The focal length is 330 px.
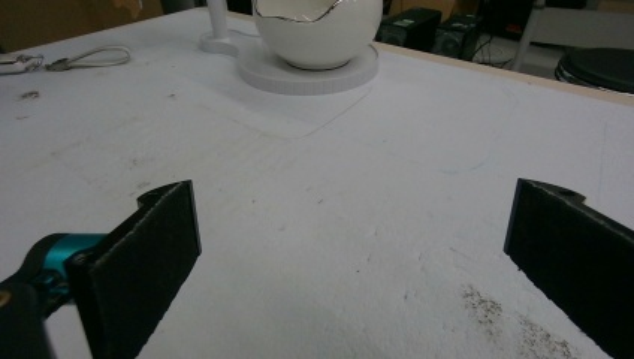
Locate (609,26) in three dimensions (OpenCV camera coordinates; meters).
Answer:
(1.227, -0.641, 1.357)

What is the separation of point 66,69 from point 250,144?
12.13 inches

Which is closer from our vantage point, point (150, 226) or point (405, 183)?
point (150, 226)

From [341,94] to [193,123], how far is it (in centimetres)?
14.8

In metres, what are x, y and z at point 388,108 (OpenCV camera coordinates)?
(0.069, -0.068, 0.313)

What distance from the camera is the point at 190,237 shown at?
0.087m

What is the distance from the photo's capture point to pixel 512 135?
0.897ft

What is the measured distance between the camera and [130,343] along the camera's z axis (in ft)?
0.200

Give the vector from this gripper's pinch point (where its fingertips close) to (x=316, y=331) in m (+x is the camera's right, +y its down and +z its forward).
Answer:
(-0.009, 0.064, 0.038)

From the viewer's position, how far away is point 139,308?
6.4 centimetres

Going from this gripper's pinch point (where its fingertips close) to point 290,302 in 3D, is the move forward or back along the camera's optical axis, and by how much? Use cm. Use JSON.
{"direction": "forward", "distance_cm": 4.9}

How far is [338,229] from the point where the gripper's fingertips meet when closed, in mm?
89

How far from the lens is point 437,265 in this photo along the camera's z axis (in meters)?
0.177

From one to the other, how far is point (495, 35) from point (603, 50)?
174.7 cm

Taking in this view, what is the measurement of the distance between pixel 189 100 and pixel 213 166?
121mm

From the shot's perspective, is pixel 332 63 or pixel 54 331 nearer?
pixel 54 331

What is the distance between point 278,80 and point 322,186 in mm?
158

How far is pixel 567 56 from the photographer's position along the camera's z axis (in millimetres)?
924

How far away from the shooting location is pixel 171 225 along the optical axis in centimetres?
7.7

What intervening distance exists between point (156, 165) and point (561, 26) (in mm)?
1812

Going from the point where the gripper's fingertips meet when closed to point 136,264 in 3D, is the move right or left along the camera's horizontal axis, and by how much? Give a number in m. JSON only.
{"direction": "left", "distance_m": 0.044}

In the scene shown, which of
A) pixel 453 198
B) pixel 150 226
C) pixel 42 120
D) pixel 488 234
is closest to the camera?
pixel 150 226

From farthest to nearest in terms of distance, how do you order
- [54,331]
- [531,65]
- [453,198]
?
[531,65], [453,198], [54,331]

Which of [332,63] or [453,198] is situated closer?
[453,198]

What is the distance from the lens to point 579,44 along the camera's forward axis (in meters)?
1.437

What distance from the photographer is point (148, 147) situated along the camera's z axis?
269 mm

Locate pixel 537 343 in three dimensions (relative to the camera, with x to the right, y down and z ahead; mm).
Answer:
(99, 74, 145)
